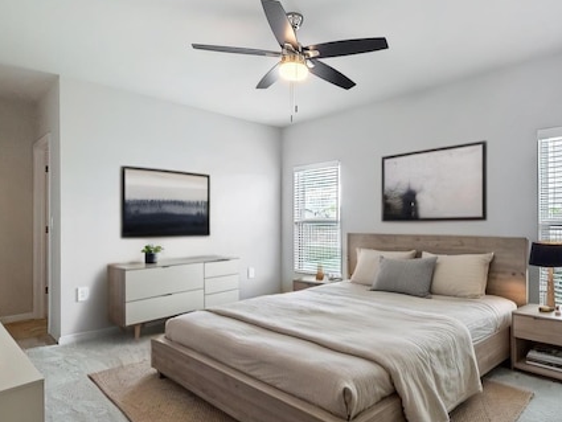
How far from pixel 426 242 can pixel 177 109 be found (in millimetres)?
3319

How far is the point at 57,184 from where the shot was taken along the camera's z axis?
13.8ft

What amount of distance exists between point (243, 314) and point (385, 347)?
3.91 feet

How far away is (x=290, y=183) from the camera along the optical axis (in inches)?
227

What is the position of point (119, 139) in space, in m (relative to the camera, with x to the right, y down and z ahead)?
(-1.71, -0.77, 4.48)

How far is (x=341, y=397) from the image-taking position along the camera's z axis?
68.0 inches

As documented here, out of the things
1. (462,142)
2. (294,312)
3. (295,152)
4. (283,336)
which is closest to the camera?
(283,336)

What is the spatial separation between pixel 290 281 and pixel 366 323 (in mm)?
3251

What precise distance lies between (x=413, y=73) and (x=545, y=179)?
5.12ft

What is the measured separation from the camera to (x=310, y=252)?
546 cm

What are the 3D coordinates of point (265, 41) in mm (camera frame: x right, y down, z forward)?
(-104, -1335, 3139)

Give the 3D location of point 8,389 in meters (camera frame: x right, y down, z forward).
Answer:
(-0.84, 0.56, 1.33)

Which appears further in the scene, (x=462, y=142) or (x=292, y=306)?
(x=462, y=142)

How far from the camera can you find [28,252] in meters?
5.16

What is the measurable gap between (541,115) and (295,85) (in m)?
2.37

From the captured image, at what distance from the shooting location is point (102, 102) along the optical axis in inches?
172

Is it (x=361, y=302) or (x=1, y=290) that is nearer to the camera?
(x=361, y=302)

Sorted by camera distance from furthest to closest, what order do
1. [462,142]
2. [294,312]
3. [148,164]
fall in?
[148,164]
[462,142]
[294,312]

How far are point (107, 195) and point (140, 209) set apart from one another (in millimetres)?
369

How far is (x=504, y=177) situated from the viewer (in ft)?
11.2

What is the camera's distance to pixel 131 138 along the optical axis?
4.56 metres

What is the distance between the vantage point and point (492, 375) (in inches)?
113
